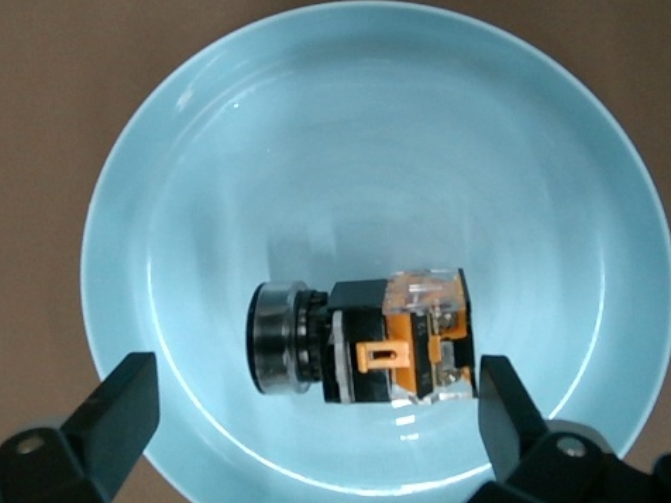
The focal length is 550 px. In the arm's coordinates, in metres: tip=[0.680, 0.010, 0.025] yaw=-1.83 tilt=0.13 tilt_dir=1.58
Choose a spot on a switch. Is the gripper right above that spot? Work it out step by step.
Switch: pixel (370, 337)
Going straight down, the gripper lands at: (318, 385)
Error right in the picture ≈ 0.016 m
Error up in the picture ≈ 0.019 m
Picture right, in the arm's axes = (cos(yaw), sin(yaw)) = (cos(-1.83), sin(-1.83)) = (-0.256, -0.967)
Picture up, in the arm's axes = (-sin(yaw), cos(yaw)) = (0.967, -0.256)
Move = error right × picture right + error up × picture up = 0.016 × (-0.256, -0.967) + 0.019 × (0.967, -0.256) = (0.014, -0.020) m
Target = tip + move = (0.680, 0.010) + (0.014, -0.020) = (0.694, -0.010) m
Distance to move = √(0.014² + (-0.020)²) = 0.024 m
Lined up (within 0.02 m)? 0.024 ≥ 0.02, so no
